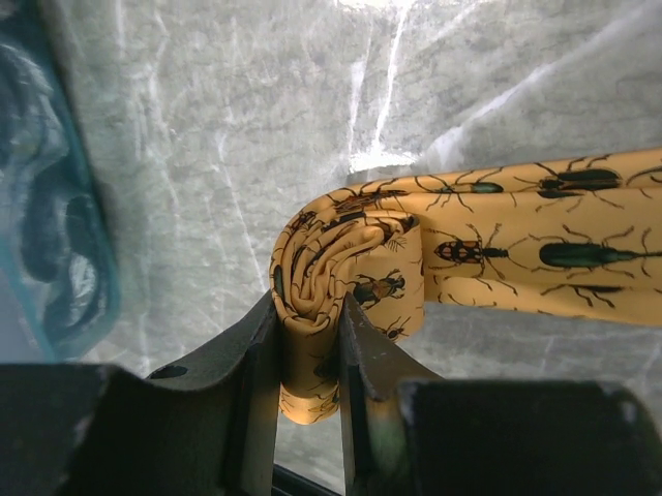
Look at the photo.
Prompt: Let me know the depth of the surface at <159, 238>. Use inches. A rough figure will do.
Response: 10

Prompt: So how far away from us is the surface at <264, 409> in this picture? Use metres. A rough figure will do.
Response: 0.10

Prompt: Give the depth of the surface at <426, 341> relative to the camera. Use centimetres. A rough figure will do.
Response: 20

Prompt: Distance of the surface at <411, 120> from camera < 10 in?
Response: yes

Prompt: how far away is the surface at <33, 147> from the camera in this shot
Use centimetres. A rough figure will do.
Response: 24

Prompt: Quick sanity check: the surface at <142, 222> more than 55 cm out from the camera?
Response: no

